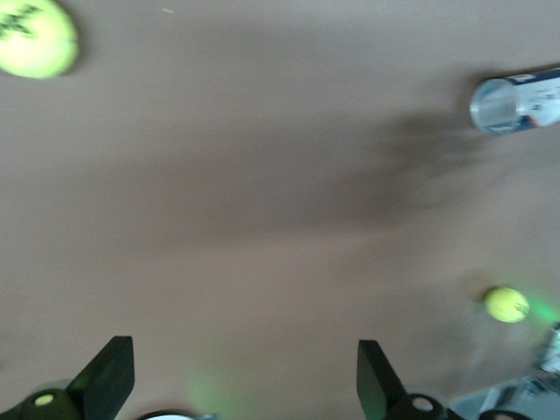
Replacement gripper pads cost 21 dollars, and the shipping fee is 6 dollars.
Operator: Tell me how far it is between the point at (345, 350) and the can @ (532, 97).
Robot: 50.3cm.
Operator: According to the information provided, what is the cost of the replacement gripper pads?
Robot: 21 dollars
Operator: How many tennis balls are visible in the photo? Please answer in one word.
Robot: Two
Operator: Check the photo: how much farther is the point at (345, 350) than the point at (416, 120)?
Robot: 18.3cm.
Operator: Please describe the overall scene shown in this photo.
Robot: The photo shows a plain greyish-brown surface on which yellow-green tennis balls and a cylindrical container with a blue and white label are visible. Black gripper fingers extend into view from the bottom edge. Shadows and a faint green glow appear on the surface.
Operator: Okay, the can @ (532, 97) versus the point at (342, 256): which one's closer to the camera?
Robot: The can @ (532, 97).
